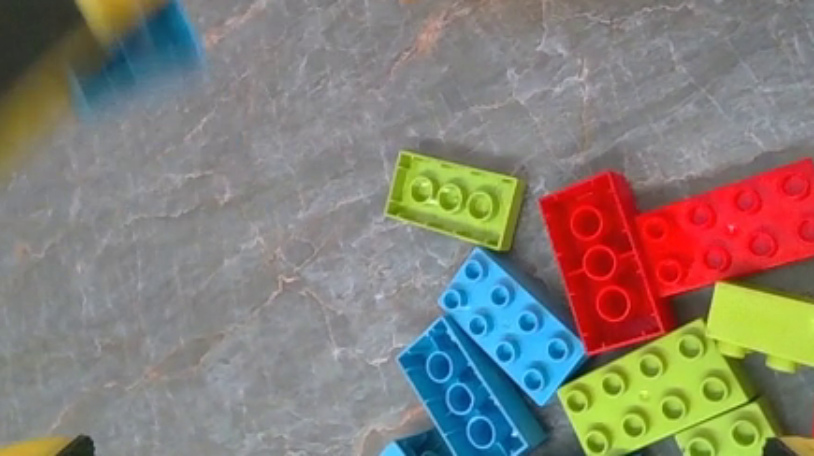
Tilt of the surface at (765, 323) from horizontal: 1°
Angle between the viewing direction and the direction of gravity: 35°
